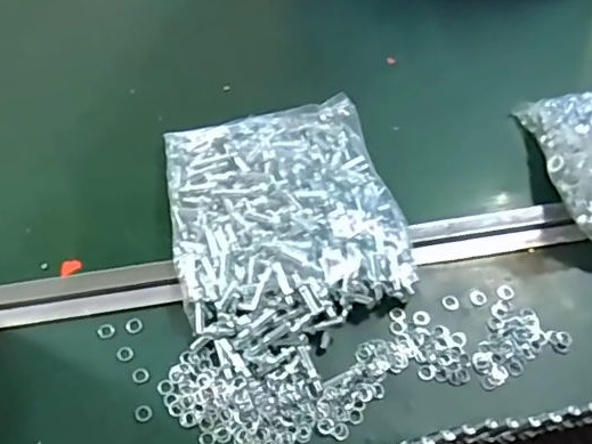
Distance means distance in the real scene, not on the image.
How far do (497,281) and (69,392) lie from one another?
369 millimetres

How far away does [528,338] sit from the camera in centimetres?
52.6

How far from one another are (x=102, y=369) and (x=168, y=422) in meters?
0.072

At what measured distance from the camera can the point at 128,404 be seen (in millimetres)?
482

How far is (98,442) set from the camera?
46.5 centimetres

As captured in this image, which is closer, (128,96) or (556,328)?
(556,328)

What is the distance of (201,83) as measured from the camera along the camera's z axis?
68.0 cm

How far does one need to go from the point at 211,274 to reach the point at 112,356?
105 millimetres

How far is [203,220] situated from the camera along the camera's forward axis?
55.4cm

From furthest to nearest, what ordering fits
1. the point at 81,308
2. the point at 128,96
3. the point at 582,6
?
the point at 582,6 → the point at 128,96 → the point at 81,308

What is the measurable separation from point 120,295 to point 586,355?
0.387 metres

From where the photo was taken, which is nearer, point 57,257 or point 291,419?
point 291,419

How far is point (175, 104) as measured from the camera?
66.5cm

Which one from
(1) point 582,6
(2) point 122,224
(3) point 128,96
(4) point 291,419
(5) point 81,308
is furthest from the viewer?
(1) point 582,6

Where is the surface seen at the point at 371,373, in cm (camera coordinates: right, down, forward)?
(6.0, 12.1, 50.2)

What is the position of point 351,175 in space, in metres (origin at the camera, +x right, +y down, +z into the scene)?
(0.051, -0.042, 0.598)

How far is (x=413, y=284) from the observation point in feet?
1.777

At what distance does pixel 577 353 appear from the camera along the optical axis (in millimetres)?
519

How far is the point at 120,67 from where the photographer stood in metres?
0.711

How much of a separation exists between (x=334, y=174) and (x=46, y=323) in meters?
0.288

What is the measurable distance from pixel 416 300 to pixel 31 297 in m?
0.329

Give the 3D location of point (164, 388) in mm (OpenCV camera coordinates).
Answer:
(-104, 132, 490)

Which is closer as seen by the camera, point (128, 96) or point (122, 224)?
point (122, 224)
